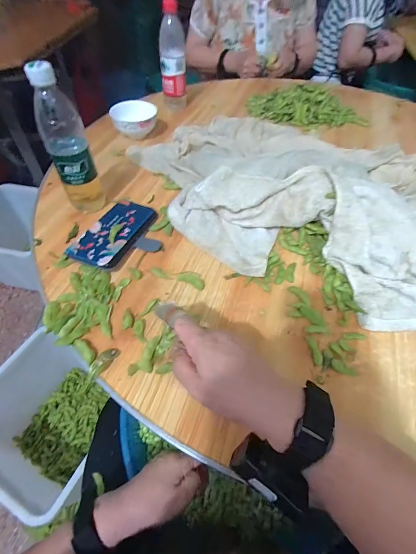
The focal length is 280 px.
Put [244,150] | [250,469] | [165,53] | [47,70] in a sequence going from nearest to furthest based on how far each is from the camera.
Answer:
[250,469] → [47,70] → [244,150] → [165,53]

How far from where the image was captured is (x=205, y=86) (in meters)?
0.907

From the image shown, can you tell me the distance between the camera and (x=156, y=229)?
519mm

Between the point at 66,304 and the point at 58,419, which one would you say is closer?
the point at 66,304

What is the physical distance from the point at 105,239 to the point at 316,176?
36.4 cm

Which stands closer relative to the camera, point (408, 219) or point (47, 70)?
point (47, 70)

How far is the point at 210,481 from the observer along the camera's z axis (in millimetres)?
451

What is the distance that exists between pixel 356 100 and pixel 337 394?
0.918 m

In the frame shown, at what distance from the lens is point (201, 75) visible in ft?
3.421

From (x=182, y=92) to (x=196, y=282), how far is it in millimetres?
621

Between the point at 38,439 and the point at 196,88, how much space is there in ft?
4.039

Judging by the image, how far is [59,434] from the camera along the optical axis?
920mm

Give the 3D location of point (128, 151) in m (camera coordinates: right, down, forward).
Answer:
(-0.188, -0.299, 0.673)

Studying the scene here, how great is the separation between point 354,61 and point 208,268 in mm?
1350

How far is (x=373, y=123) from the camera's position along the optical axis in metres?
0.814

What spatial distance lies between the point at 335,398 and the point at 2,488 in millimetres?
742

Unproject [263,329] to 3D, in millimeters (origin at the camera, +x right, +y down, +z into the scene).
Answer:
(78, 74, 401)

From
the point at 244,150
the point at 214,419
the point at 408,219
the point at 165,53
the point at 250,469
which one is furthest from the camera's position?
the point at 165,53

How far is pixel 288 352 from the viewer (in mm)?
379

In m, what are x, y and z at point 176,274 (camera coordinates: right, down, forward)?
(-0.051, -0.004, 0.460)

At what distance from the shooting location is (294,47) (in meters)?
1.086

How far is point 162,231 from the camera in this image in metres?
0.515

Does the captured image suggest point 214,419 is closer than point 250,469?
No
